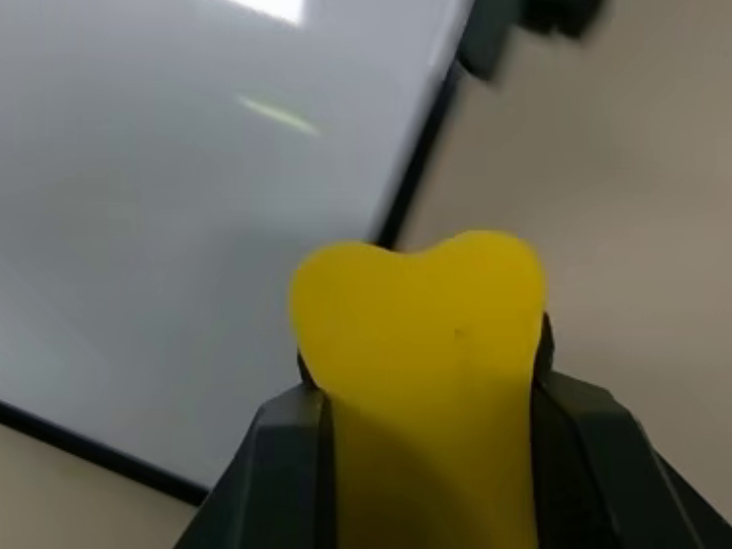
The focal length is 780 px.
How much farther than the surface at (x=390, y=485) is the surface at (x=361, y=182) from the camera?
2.1 inches
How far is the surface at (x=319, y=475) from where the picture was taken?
2.9 inches
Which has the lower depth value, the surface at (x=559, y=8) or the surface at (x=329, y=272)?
the surface at (x=329, y=272)
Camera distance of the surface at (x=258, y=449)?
3.0 inches
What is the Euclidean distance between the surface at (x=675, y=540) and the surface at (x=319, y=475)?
1.3 inches
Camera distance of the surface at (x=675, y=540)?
2.5 inches
